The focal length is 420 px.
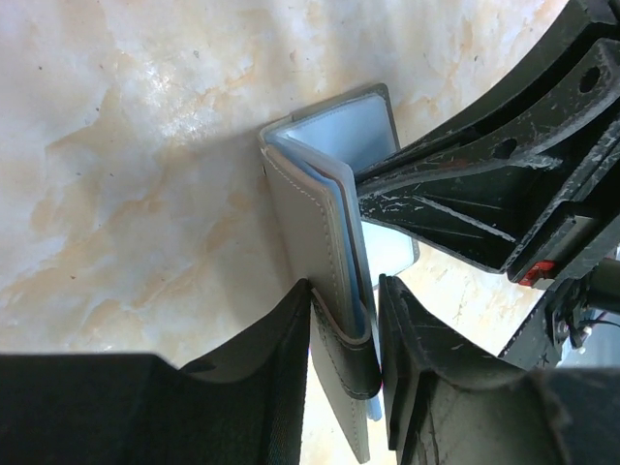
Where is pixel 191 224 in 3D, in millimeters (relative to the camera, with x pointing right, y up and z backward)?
(-45, 3, -166)

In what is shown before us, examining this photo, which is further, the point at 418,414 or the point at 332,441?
the point at 332,441

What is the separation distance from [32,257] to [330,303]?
0.09 m

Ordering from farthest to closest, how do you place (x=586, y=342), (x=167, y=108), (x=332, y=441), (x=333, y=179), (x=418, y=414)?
(x=586, y=342), (x=332, y=441), (x=167, y=108), (x=333, y=179), (x=418, y=414)

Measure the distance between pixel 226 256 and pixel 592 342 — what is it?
0.60 meters

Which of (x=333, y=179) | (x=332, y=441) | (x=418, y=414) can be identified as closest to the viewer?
(x=418, y=414)

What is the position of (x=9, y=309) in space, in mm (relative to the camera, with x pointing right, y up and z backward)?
(-91, -23, -136)

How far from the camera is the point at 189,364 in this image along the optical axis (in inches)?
3.09

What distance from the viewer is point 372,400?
0.481 feet

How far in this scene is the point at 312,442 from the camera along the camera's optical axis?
0.772 feet

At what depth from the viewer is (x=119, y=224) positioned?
0.492 feet

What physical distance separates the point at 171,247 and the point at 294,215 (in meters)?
0.05

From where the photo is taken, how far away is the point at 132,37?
14.1 cm

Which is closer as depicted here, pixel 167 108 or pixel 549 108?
pixel 549 108

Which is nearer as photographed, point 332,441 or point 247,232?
point 247,232

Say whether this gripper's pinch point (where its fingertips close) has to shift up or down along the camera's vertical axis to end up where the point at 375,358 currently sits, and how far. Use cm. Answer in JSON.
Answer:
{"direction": "down", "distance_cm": 2.2}

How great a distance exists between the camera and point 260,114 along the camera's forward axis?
174 mm

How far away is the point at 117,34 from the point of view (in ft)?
0.45

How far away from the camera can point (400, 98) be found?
0.22 meters

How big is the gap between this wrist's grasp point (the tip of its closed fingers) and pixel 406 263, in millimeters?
115

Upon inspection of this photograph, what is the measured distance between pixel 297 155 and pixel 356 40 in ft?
0.27

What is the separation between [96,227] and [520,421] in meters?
0.14

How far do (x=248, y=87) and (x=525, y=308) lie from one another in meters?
0.35

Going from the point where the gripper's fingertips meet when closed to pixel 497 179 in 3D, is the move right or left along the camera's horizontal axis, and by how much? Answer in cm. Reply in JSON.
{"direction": "right", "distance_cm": 6.0}

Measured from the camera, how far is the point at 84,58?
0.440 ft

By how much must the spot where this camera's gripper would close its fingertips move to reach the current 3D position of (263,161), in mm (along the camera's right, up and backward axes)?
(-33, 48, -23)

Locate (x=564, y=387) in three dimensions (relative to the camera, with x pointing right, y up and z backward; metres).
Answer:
(0.022, -0.013, -0.033)
